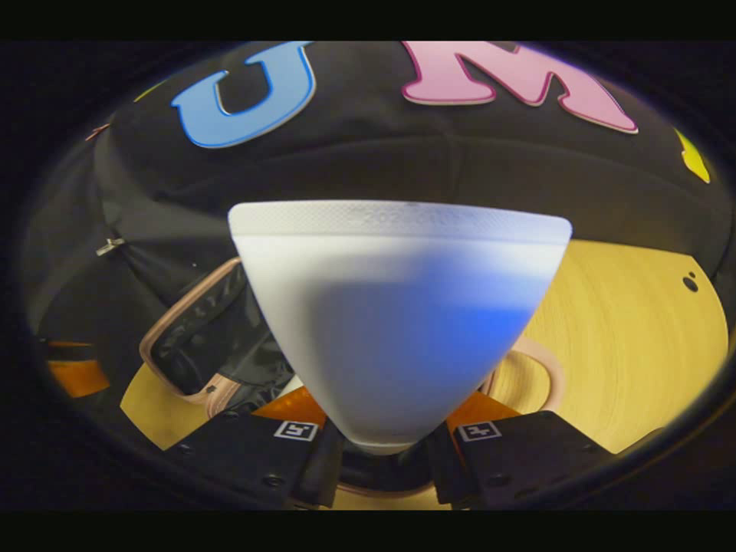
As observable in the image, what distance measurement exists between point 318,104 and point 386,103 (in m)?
0.098

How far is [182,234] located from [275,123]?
46.4cm

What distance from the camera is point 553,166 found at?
9.42 inches

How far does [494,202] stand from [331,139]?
0.277 metres

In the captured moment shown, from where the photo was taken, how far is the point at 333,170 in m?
0.359

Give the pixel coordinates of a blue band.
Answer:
(399,322)

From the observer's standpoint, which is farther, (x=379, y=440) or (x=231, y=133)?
(x=231, y=133)

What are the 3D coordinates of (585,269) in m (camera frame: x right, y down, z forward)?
(0.353, -0.016, 0.273)

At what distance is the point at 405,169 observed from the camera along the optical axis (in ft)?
1.082

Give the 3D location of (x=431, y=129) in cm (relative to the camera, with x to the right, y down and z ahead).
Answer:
(8.2, -22.7, 26.3)

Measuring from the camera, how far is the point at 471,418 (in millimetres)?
75

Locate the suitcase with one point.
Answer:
(195,346)

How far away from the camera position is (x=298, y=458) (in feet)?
0.158

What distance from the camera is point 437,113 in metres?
0.238

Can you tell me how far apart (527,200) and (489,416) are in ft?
1.219

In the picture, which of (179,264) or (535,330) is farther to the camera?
(179,264)

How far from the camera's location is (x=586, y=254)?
0.970ft

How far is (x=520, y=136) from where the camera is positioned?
0.738ft
